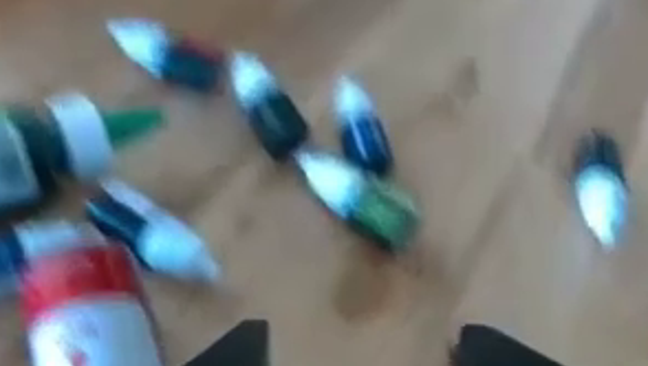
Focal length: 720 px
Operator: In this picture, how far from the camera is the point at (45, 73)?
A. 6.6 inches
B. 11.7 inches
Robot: B.
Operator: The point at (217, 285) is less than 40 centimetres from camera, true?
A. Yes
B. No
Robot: A.
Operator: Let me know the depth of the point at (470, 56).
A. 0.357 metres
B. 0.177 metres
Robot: A.
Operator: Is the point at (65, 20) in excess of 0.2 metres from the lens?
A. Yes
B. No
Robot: A.
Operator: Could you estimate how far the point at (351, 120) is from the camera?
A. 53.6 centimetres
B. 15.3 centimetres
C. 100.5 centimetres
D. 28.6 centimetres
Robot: D.
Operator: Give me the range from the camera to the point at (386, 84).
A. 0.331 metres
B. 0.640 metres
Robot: A.
